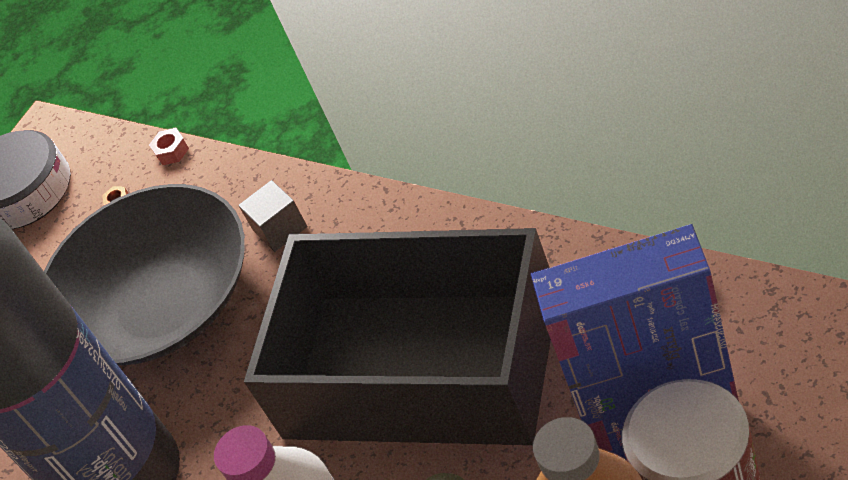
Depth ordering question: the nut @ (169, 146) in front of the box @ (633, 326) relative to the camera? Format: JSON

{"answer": false}

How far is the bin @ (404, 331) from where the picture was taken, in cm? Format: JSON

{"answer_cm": 100.9}

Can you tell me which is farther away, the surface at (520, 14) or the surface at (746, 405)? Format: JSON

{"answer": "surface at (520, 14)"}

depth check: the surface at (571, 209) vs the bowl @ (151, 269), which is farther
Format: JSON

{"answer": "surface at (571, 209)"}

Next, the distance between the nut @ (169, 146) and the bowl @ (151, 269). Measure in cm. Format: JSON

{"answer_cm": 13.3}

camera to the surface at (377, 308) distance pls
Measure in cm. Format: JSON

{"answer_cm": 102.8}

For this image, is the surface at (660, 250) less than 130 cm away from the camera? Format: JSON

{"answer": true}

